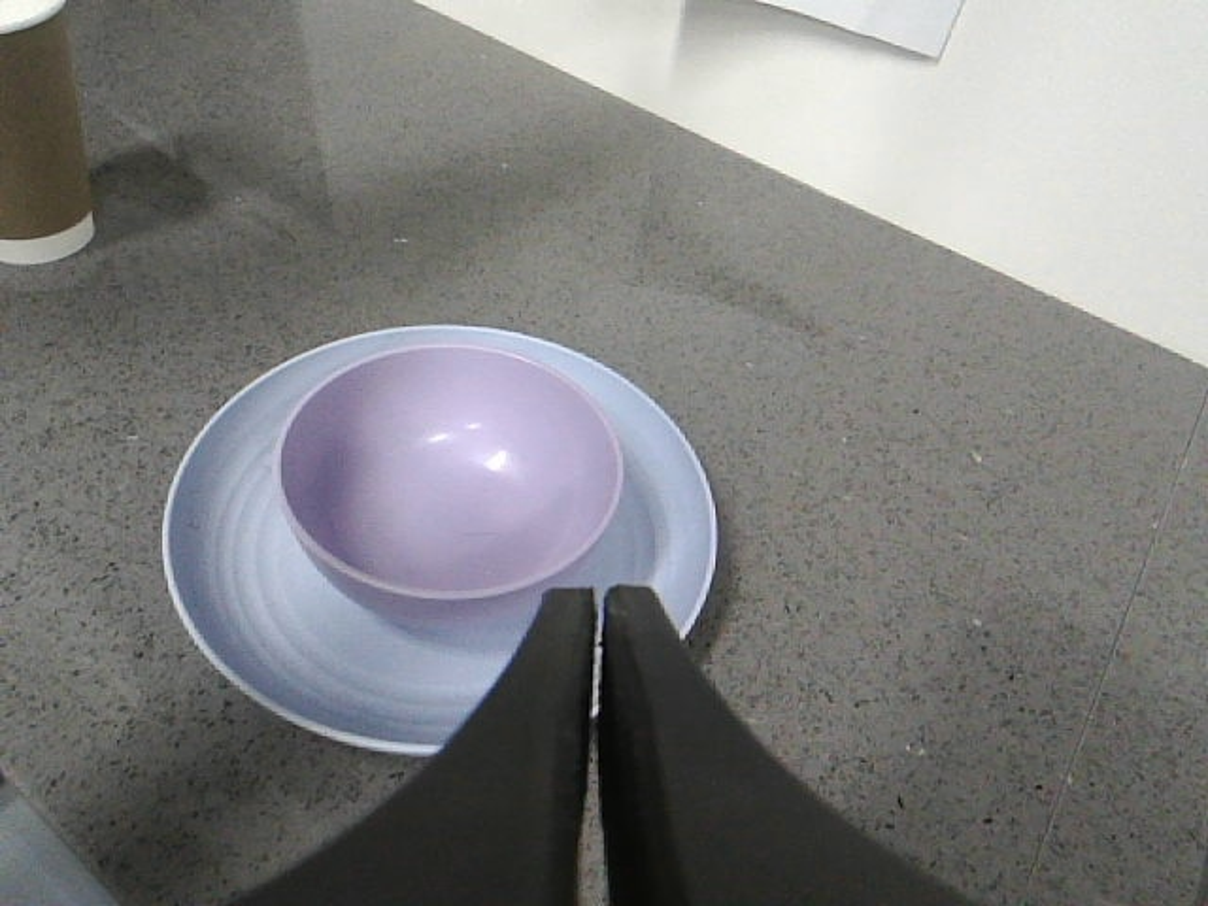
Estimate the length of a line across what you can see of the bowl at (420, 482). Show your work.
Real size ≈ 13.0 cm
Edge pixels: (283, 499), (621, 459)
Size in the image = sqrt((621 - 283)^2 + (499 - 459)^2) = 340 px
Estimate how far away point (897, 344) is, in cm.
56.1
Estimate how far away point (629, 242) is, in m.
0.598
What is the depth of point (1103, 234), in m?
0.584
